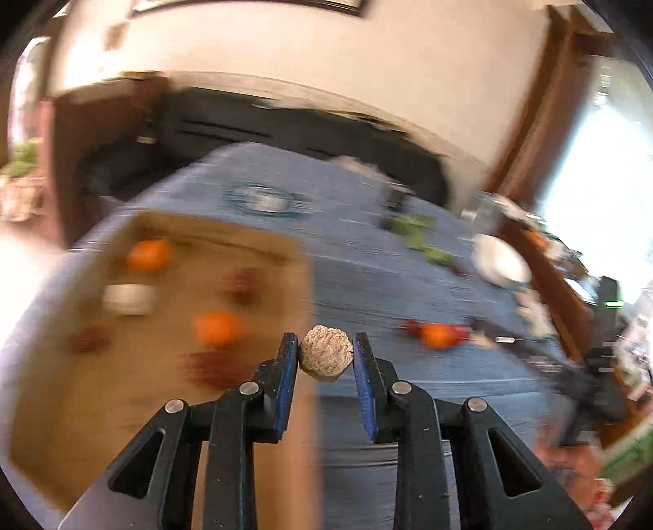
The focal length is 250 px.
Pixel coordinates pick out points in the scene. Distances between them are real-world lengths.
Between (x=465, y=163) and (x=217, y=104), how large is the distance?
1623 mm

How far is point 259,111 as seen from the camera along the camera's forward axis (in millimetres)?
1132

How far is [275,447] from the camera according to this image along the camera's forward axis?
0.143 meters

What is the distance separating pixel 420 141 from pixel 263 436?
1.701 metres

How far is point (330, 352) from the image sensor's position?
0.115 metres

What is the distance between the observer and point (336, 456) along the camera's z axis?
0.154m

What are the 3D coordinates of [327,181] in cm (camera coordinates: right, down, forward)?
(0.4, -22.2, 56.9)

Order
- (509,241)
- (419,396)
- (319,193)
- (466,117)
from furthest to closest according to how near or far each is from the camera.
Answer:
(466,117) → (509,241) → (319,193) → (419,396)

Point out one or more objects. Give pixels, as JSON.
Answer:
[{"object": "cardboard box", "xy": [74, 391]}]

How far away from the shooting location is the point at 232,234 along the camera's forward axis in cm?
26.4

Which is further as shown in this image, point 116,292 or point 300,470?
point 116,292

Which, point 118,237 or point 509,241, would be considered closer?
point 118,237

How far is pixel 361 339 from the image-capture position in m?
0.113

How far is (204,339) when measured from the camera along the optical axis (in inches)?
6.88

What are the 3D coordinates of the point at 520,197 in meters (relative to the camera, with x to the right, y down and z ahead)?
(1.038, -0.408, 0.995)

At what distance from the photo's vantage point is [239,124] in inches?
45.33

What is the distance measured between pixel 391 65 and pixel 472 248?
51.55 inches

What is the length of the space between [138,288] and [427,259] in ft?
1.419
